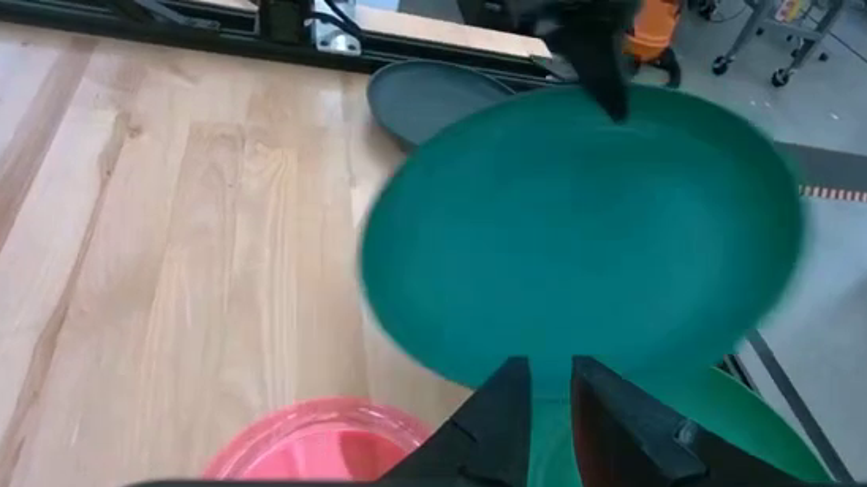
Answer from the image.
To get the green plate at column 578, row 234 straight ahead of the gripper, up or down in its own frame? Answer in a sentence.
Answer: It's down.
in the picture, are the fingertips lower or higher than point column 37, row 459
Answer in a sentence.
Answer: In the picture, the fingertips appear higher than point column 37, row 459.
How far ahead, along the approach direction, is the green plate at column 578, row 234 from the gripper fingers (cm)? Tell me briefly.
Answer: 22.1 cm more.
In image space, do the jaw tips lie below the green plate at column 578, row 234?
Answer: Yes.
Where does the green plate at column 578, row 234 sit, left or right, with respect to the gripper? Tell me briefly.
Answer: Hmm, right.
